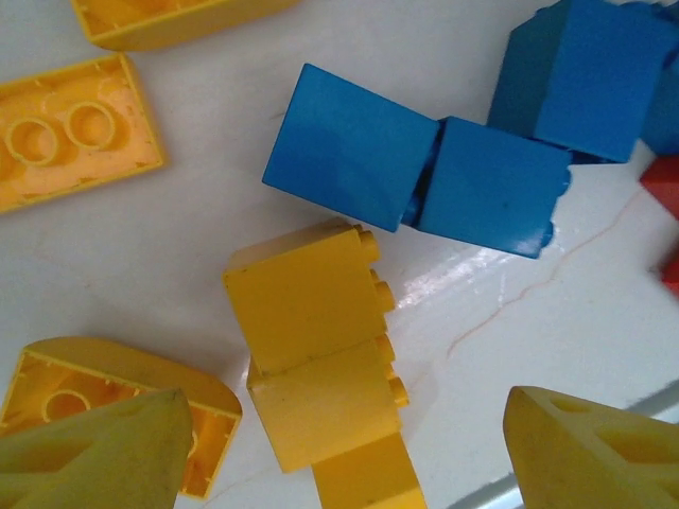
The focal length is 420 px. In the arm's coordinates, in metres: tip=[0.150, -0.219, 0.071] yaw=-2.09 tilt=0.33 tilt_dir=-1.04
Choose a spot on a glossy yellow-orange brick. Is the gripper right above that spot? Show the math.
Glossy yellow-orange brick: pixel (331, 405)
Spot straight below the gripper: (331, 362)
Offset right in the image ≈ 0.000 m
Offset up in the image ≈ -0.013 m
Image right, in the arm's axes = (cos(yaw), sin(yaw)) = (cos(-2.09), sin(-2.09)) = (-0.496, -0.868)
Image up, in the arm's axes = (-sin(yaw), cos(yaw)) = (0.868, -0.496)
Move = offset right × image right + offset up × image up = 0.000 × (-0.496, -0.868) + (-0.013) × (0.868, -0.496) = (-0.011, 0.006) m
Goal = tip + move = (0.150, -0.219) + (-0.011, 0.006) = (0.139, -0.213) m
Distance to move = √((-0.011)² + 0.006²) = 0.013 m
Lined up (within 0.02 m)? 0.013 < 0.02, so yes
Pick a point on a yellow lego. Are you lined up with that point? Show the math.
Yellow lego: pixel (76, 124)
Spot straight below the gripper: (331, 362)
Offset right in the image ≈ -0.068 m
Offset up in the image ≈ 0.069 m
Image right, in the arm's axes = (cos(yaw), sin(yaw)) = (cos(-2.09), sin(-2.09)) = (-0.496, -0.868)
Image up, in the arm's axes = (-sin(yaw), cos(yaw)) = (0.868, -0.496)
Move = offset right × image right + offset up × image up = -0.068 × (-0.496, -0.868) + 0.069 × (0.868, -0.496) = (0.094, 0.025) m
Goal = tip + move = (0.150, -0.219) + (0.094, 0.025) = (0.244, -0.194) m
Distance to move = √(0.094² + 0.025²) = 0.097 m
Lined up (within 0.02 m)? 0.097 ≥ 0.02, so no
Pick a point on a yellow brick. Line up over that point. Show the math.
Yellow brick: pixel (308, 296)
Spot straight below the gripper: (331, 362)
Offset right in the image ≈ -0.006 m
Offset up in the image ≈ 0.021 m
Image right, in the arm's axes = (cos(yaw), sin(yaw)) = (cos(-2.09), sin(-2.09)) = (-0.496, -0.868)
Image up, in the arm's axes = (-sin(yaw), cos(yaw)) = (0.868, -0.496)
Move = offset right × image right + offset up × image up = -0.006 × (-0.496, -0.868) + 0.021 × (0.868, -0.496) = (0.021, -0.005) m
Goal = tip + move = (0.150, -0.219) + (0.021, -0.005) = (0.171, -0.224) m
Distance to move = √(0.021² + (-0.005)²) = 0.022 m
Lined up before moving (within 0.02 m)? 0.022 ≥ 0.02, so no
